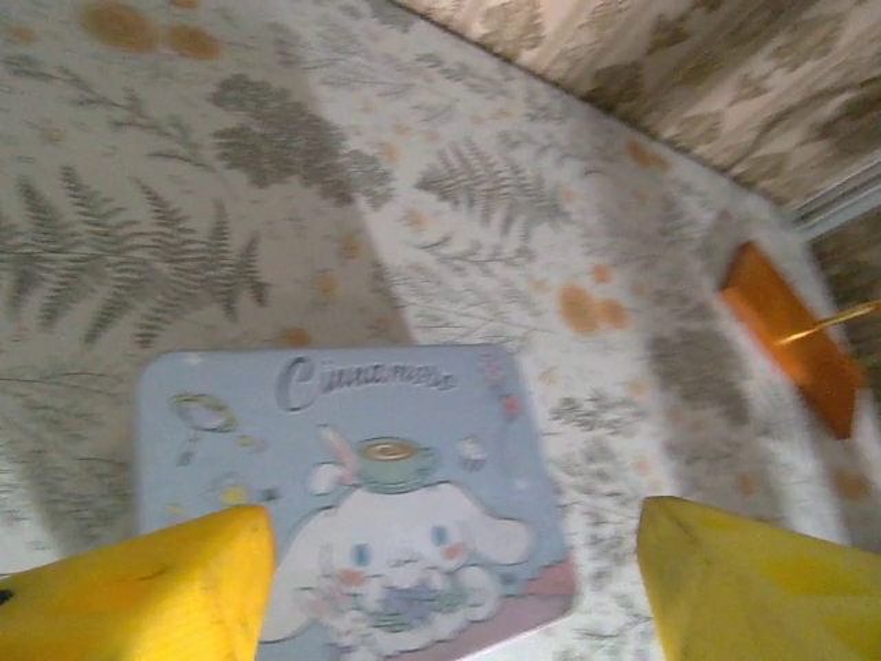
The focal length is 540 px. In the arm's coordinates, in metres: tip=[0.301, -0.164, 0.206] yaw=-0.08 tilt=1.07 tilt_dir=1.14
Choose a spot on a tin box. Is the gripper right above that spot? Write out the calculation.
Tin box: pixel (358, 455)
Going straight down, the gripper lands at: (229, 592)
Error right in the image ≈ 0.026 m
Error up in the image ≈ 0.046 m
Image right, in the arm's axes = (cos(yaw), sin(yaw)) = (cos(-0.08), sin(-0.08)) = (0.997, -0.080)
Image up, in the arm's axes = (-sin(yaw), cos(yaw)) = (0.080, 0.997)
Move = error right × image right + error up × image up = 0.026 × (0.997, -0.080) + 0.046 × (0.080, 0.997) = (0.030, 0.044) m
Goal = tip + move = (0.301, -0.164) + (0.030, 0.044) = (0.331, -0.120) m
Distance to move = √(0.030² + 0.044²) = 0.053 m
Lined up (within 0.02 m)? 0.053 ≥ 0.02, so no
